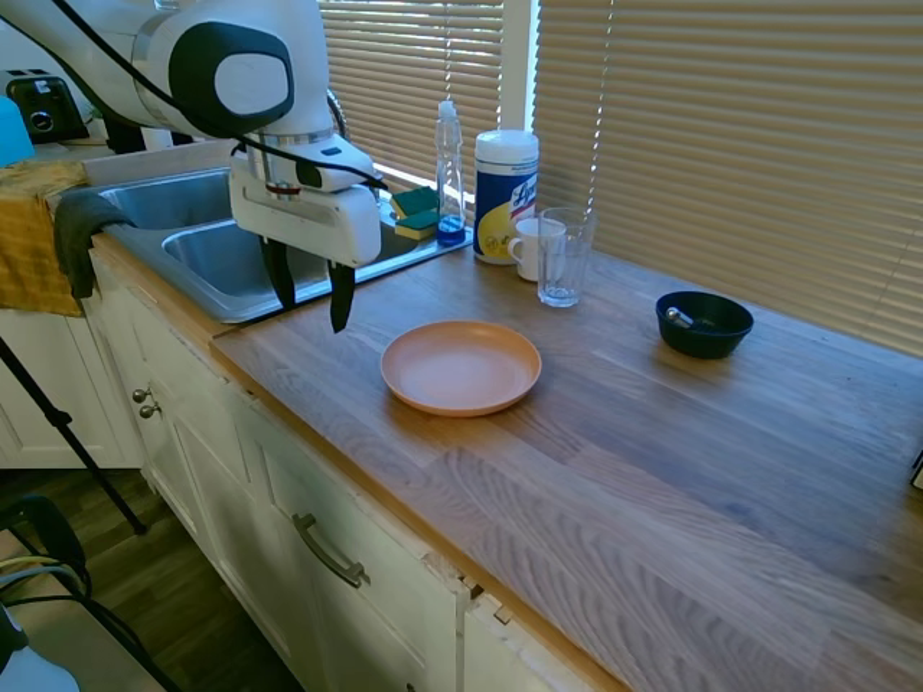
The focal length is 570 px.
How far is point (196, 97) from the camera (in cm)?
43.2
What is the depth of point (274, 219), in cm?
61.5
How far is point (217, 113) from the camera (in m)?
0.444
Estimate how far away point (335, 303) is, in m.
0.629
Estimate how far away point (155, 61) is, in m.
0.429
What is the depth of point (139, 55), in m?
0.436
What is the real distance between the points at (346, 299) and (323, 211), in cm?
10.7
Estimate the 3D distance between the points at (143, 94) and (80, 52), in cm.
6.8
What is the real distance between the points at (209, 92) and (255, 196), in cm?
19.2
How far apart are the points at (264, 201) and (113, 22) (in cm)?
20.0
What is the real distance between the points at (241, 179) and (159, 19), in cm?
19.4
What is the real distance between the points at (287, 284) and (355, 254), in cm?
15.8
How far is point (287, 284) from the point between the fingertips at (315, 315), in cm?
5.0
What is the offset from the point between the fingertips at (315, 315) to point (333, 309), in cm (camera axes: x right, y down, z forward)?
3.2, -0.4, -4.5
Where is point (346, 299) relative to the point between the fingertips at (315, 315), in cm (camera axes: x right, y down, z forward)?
4.6, -1.5, -4.3
